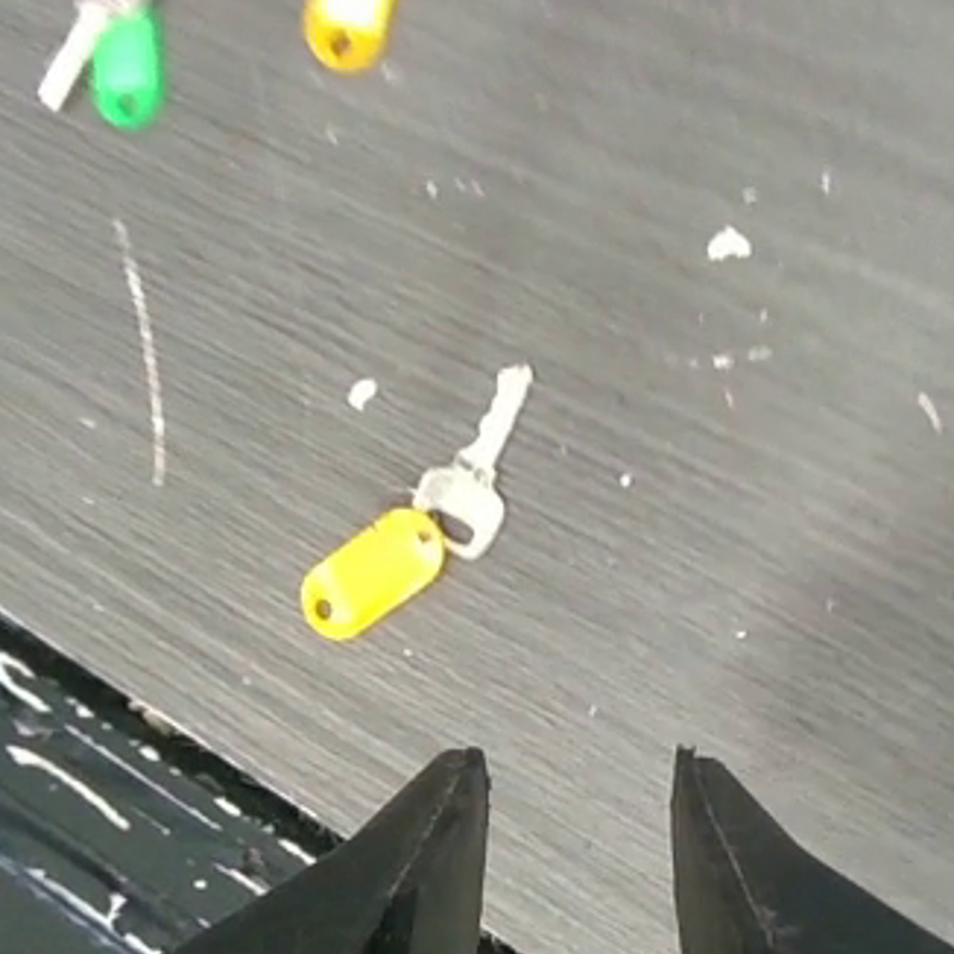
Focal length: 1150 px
Not the length, the width: how wide is the yellow-tagged key at pixel (x=390, y=557)?
(a) 6.9 centimeters
(b) 2.2 centimeters
(c) 3.9 centimeters
(d) 12.2 centimeters
=> b
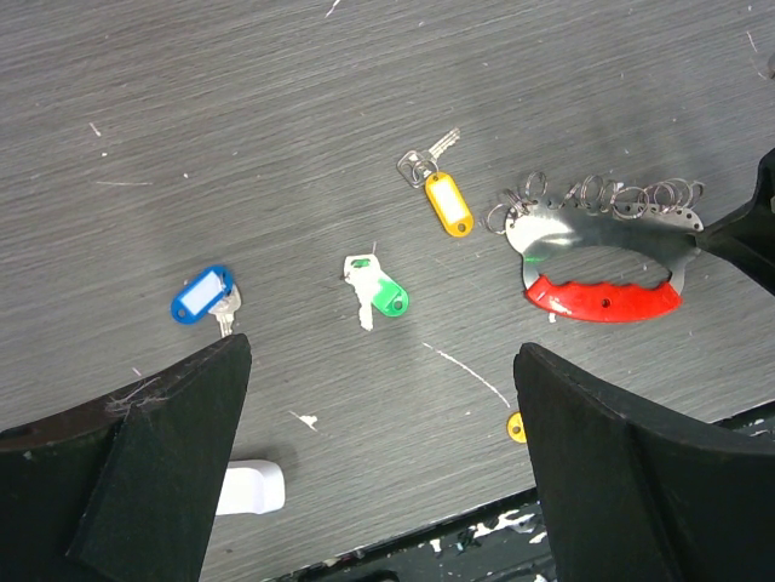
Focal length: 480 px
Not the length, the width: how wide is the blue-tagged key at pixel (x=213, y=284), in centimeters?
=> 2.2 centimeters.
